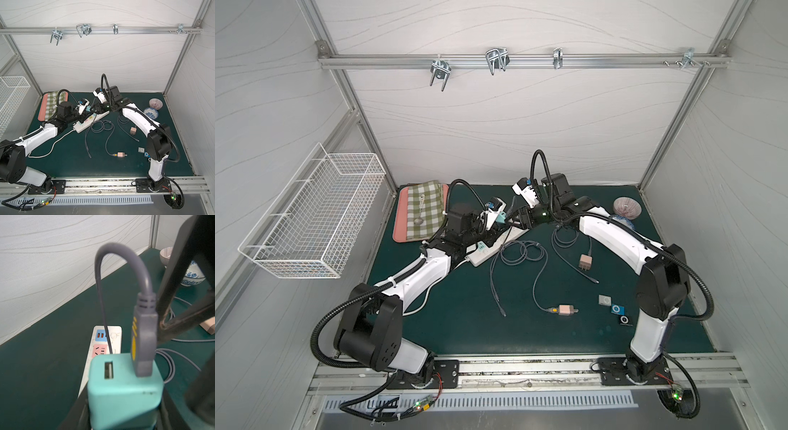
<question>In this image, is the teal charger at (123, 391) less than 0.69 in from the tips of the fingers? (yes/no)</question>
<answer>no</answer>
